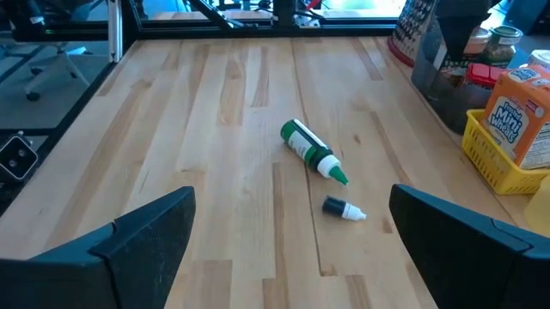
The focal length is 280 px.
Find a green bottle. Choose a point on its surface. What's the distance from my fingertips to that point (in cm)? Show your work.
Where the fingertips would meet: at (300, 200), depth ≈ 10.9 cm
Green bottle: at (302, 141), depth ≈ 36.5 cm
Forward = object depth - fingertip depth = 36.5 - 10.9 = 25.6 cm
Right of the fingertips ≈ 2.8 cm
Down from the fingertips ≈ -3.4 cm
Straight-line distance = √(forward² + right² + down²) = √(25.6² + 2.8² + (-3.4)²) = 26.0 cm
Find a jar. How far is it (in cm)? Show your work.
Location: (499, 51)
Edge pixels: (489, 42), (515, 51)
Span in pixels = √((515 - 489)² + (51 - 42)²) = 28 px
Actual span ≈ 4.3 cm
Distance from the camera = focal length · actual span / span in pixels = 280 · 4.3 / 28 = 43.0 cm
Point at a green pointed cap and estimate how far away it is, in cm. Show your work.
Location: (337, 174)
Edge pixels: (332, 168), (346, 183)
Span in pixels = √((346 - 332)² + (183 - 168)²) = 21 px
Actual span ≈ 2.5 cm
Distance from the camera = focal length · actual span / span in pixels = 280 · 2.5 / 21 = 33.3 cm
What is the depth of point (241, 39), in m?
0.667
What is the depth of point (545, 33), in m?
2.711
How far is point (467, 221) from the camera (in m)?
0.075
